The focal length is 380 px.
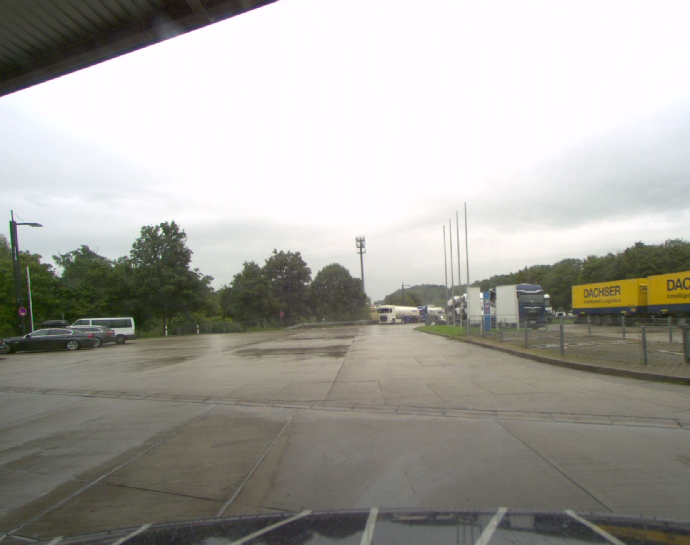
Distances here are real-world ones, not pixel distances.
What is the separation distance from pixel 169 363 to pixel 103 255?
79048mm

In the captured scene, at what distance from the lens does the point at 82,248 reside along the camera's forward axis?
81.4m

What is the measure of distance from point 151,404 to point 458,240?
27.5m

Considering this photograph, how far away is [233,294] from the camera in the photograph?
61.2 metres

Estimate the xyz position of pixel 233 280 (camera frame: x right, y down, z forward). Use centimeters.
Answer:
(-1625, 142, 5790)

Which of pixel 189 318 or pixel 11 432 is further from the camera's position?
pixel 189 318

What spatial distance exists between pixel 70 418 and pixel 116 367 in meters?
8.30

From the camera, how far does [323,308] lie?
63861 millimetres

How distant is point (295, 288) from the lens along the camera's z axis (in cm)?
6155

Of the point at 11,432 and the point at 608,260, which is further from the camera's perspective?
the point at 608,260

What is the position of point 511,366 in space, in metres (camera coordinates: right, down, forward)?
(5.10, 2.84, 10.92)

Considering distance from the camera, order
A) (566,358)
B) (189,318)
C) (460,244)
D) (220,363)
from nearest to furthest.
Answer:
(566,358), (220,363), (460,244), (189,318)

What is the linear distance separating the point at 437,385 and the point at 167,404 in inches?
226

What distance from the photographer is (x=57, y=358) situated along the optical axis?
775 inches

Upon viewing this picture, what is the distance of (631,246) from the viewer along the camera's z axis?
52579 mm

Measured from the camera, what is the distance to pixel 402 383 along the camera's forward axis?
878cm

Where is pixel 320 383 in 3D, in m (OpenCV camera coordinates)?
(-0.58, 2.72, 9.09)

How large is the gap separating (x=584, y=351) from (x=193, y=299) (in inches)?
1627

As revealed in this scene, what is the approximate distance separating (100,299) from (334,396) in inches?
1624

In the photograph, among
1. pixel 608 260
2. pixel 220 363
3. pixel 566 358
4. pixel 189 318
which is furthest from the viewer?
pixel 608 260

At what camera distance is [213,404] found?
7.33m

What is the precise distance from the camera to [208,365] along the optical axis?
14.1 m

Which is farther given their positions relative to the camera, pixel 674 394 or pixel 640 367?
pixel 640 367
